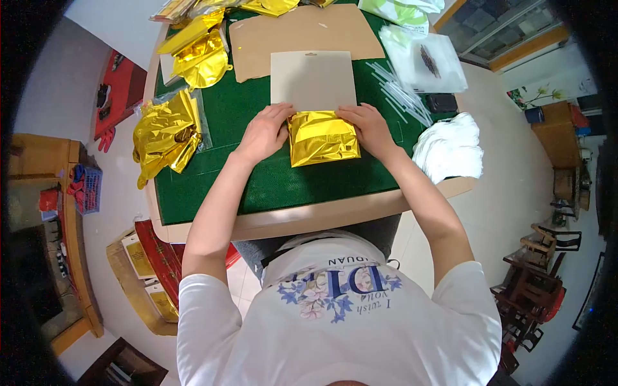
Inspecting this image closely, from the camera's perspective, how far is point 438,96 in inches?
15.89

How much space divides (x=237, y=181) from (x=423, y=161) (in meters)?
0.391

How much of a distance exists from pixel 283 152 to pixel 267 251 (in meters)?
0.287

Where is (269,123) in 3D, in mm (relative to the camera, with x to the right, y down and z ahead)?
(-76, -124, 344)

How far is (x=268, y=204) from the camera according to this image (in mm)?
416

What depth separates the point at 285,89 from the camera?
0.411m

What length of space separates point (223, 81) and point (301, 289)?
0.469 m

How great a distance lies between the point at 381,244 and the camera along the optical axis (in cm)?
54.3

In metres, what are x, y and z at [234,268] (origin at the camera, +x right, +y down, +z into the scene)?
(-0.607, 0.622, 1.400)

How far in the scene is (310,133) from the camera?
0.372 metres

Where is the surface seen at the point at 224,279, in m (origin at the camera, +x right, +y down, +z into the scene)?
(-0.149, 0.154, 0.292)

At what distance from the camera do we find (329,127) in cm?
37.4

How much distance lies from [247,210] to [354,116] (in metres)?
0.299

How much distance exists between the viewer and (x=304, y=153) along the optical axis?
0.371 m

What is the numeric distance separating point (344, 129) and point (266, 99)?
190mm

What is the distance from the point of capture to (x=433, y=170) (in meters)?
0.376

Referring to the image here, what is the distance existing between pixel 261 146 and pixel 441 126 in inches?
16.68

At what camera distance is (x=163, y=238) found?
1.309ft
